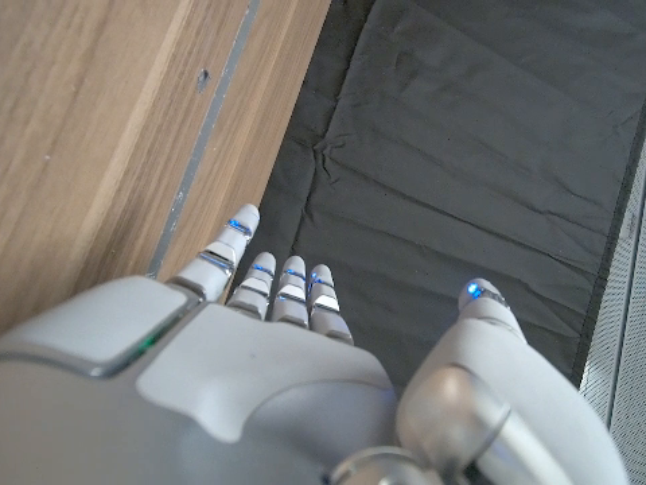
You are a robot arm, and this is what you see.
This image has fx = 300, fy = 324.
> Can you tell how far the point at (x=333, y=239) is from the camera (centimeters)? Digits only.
63.3
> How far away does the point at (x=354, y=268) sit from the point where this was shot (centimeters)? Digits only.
63.7
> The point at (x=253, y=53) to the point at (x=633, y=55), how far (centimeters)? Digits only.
98.8
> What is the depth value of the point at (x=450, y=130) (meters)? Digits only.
0.692
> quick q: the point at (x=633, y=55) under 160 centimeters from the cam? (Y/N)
Y
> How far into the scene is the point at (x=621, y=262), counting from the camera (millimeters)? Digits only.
1311
